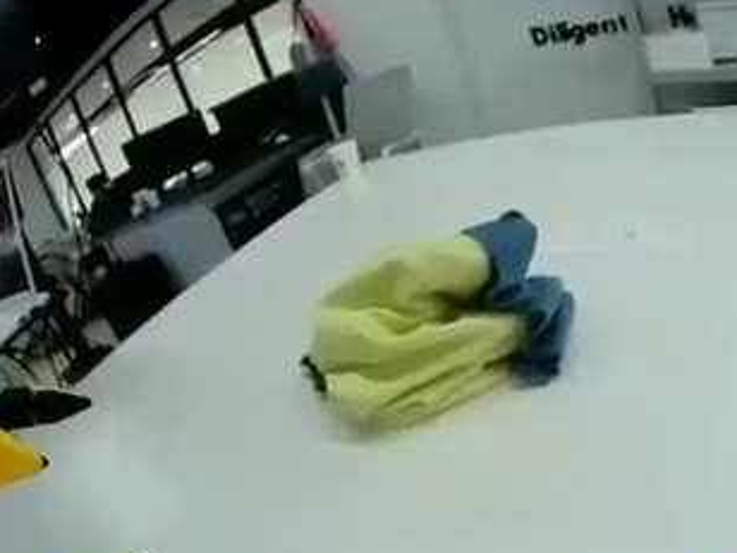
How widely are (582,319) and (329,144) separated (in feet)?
8.386

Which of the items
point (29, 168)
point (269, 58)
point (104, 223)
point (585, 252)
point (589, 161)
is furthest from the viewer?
point (29, 168)

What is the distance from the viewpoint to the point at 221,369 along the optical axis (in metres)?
0.532

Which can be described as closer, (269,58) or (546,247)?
(546,247)

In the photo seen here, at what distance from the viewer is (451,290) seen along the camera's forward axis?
33.8 cm

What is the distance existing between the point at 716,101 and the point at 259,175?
229.1cm

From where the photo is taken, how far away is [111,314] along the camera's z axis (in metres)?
2.902

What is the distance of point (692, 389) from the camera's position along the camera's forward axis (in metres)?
0.267

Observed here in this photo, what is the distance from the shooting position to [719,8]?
5.003 ft

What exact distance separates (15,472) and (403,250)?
279 mm

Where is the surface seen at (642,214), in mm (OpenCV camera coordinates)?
(305, -78, 509)

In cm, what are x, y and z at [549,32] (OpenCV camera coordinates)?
(90.8, -131.5, 232.7)

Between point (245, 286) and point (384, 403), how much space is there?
1.542 feet

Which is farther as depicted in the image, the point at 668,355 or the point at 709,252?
the point at 709,252

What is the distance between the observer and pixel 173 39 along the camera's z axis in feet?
13.204

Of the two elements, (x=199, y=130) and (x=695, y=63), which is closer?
(x=695, y=63)

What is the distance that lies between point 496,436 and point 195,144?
10.077 ft

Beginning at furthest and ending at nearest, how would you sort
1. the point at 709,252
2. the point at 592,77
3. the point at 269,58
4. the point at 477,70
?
the point at 269,58
the point at 477,70
the point at 592,77
the point at 709,252

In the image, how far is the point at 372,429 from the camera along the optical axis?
13.85 inches

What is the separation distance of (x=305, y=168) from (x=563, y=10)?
1577 millimetres

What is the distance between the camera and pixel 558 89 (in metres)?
2.450

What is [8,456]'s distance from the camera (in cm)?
18.3

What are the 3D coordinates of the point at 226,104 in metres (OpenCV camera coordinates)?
(-1.128, -1.380, 3.745)
